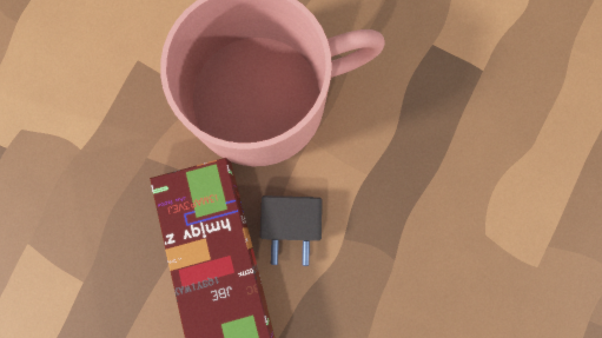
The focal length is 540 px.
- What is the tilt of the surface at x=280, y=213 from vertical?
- 90 deg
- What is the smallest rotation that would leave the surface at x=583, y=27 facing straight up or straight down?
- 0 deg
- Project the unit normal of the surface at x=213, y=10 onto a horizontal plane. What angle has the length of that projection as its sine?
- 90 deg
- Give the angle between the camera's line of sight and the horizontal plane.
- 84 deg
